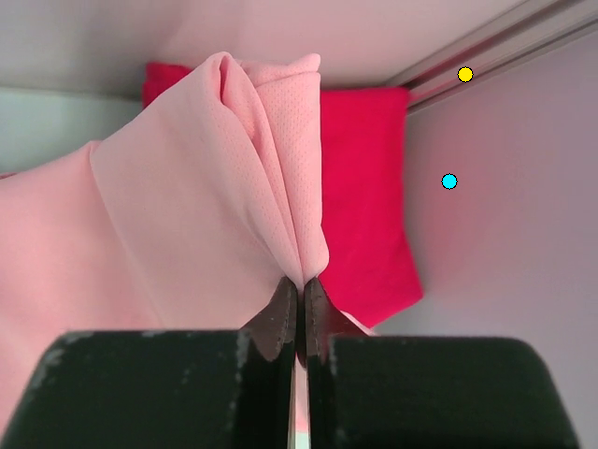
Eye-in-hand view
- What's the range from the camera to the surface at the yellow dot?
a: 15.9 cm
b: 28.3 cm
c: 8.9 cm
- b
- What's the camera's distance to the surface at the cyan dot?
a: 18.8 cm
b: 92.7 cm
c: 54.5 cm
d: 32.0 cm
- d
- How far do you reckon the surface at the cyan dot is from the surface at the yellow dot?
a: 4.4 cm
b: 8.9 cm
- b
